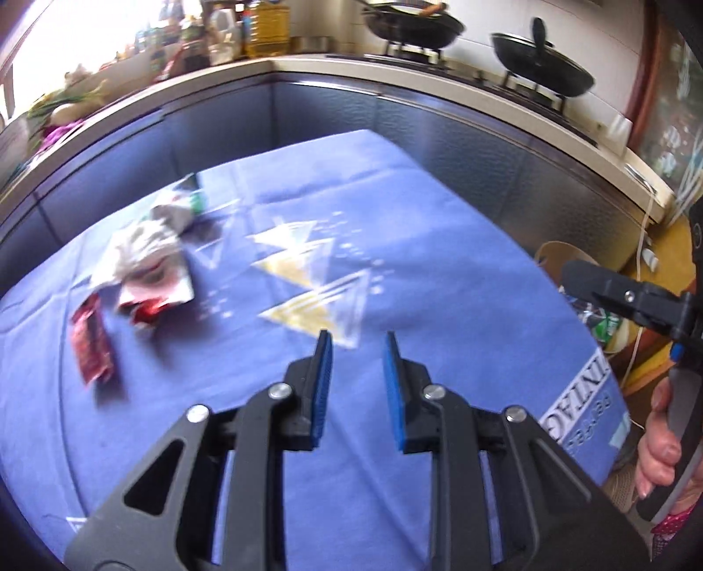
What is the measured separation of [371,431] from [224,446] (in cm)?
12.1

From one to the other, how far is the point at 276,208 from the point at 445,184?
50.2 cm

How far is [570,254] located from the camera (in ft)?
1.212

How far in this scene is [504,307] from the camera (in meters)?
0.221

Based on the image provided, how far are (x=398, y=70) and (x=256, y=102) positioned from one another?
1.507 feet

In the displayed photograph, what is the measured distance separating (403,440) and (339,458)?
0.358 feet

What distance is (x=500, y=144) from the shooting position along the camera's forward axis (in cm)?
48.4

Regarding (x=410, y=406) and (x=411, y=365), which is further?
(x=411, y=365)

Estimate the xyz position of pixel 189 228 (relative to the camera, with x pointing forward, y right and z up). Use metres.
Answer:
(0.244, -0.175, 0.053)

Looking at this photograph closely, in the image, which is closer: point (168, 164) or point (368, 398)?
point (368, 398)

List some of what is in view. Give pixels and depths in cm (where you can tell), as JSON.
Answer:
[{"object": "blue tablecloth", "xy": [439, 245], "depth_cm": 25.5}, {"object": "flat red packet", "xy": [92, 338]}, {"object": "kitchen counter", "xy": [439, 83], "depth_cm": 45.3}]

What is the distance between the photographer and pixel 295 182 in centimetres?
30.8

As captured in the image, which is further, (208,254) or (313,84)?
(313,84)

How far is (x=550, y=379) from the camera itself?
187 millimetres

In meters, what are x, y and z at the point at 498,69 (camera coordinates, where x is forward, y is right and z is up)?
(0.684, 0.535, 0.785)

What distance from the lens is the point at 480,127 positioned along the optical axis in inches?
19.10

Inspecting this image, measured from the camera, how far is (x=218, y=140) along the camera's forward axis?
2.125 ft

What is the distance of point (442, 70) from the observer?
52.5 centimetres
